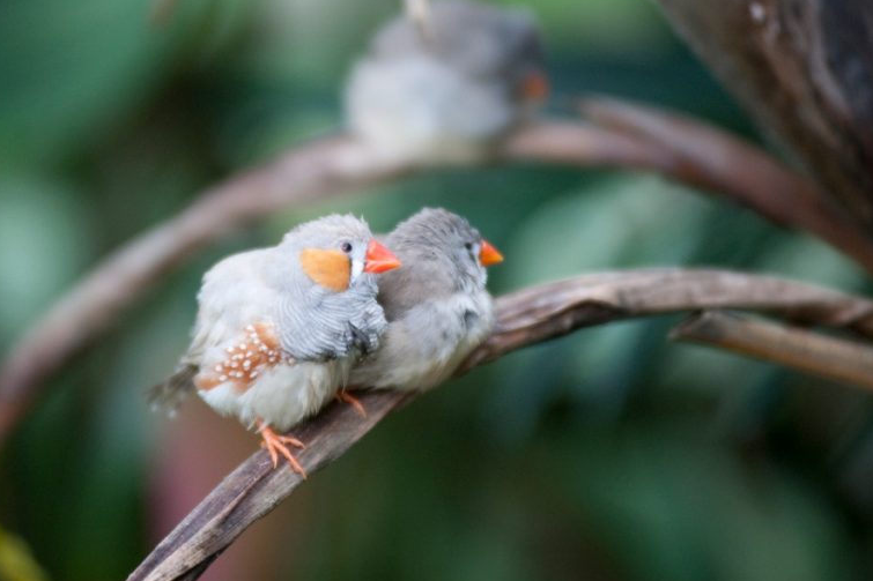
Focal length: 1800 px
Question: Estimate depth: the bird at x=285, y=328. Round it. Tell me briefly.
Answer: The distance between the lens and the bird at x=285, y=328 is 0.50 m.

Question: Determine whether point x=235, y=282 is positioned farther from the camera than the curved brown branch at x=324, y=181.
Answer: Nope

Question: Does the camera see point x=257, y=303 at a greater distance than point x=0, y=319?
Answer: Nope

